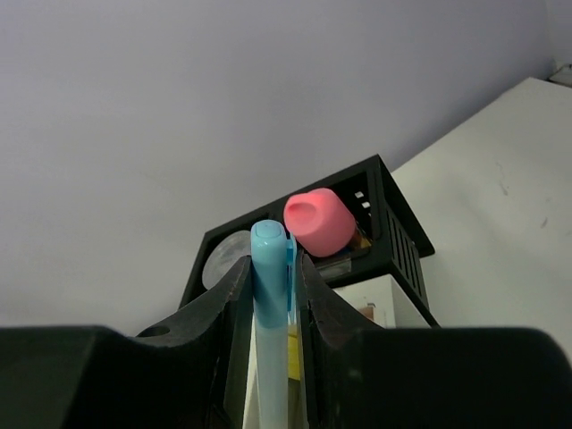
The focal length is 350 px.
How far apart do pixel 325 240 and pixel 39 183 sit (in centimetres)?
35.4

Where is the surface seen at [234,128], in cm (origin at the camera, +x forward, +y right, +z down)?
(41.0, -6.2, -10.3)

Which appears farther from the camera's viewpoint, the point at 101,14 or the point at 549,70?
the point at 549,70

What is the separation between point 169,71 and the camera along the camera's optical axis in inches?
14.40

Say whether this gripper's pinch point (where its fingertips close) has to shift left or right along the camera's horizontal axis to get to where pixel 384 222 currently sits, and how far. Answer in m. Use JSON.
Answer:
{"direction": "right", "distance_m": 0.066}

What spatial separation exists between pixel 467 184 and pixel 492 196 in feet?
0.107

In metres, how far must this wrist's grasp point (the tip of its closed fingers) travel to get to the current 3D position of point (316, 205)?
0.092

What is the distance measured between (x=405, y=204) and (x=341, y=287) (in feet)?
0.403

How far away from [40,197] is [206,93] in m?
0.231

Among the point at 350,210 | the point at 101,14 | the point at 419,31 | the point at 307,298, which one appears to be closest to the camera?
the point at 307,298

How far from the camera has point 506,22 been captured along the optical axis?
405 mm

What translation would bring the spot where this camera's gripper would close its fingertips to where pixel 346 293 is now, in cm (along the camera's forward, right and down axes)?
(5.3, 3.9, 2.4)

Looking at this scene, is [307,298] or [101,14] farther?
[101,14]

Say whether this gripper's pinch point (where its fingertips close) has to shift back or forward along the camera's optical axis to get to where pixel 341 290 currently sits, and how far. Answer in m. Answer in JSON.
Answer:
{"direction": "forward", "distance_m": 0.056}

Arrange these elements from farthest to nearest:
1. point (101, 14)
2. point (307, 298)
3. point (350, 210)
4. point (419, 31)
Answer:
point (419, 31) → point (101, 14) → point (350, 210) → point (307, 298)

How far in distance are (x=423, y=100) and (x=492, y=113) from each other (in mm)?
85

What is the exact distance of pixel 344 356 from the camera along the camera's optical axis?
0.032m

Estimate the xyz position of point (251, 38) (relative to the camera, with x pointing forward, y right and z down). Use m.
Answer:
(0.364, -0.037, -0.185)

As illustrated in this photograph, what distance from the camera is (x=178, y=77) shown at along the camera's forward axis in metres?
0.370

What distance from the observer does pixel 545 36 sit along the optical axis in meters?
0.422

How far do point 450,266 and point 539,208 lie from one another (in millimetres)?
92

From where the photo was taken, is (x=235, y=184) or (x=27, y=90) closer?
(x=27, y=90)

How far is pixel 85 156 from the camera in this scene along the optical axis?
394 millimetres

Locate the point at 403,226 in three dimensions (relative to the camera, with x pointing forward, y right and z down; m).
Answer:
(0.309, 0.101, 0.008)

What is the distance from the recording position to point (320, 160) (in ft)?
1.484

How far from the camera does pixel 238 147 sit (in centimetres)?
42.3

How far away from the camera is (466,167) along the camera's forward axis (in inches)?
15.49
